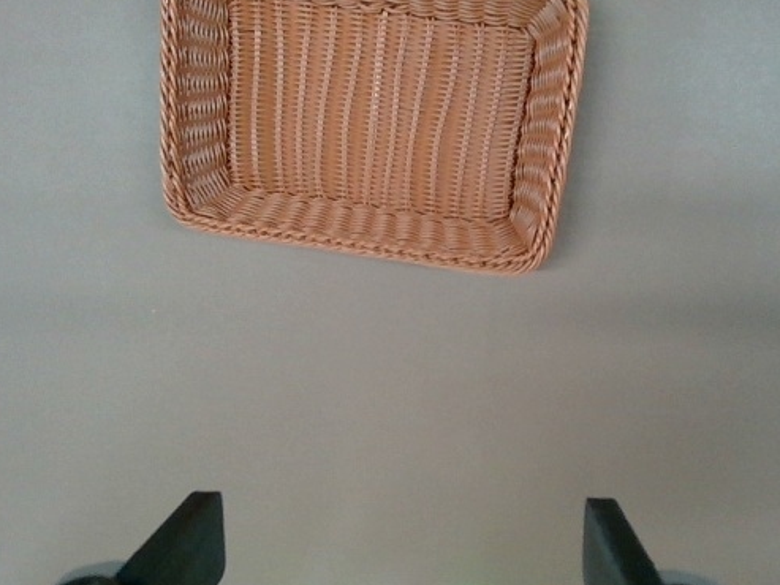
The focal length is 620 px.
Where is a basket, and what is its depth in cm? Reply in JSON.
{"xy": [369, 101], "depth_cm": 56.5}
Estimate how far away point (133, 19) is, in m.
0.56
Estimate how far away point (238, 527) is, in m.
0.69
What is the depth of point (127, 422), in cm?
66.8
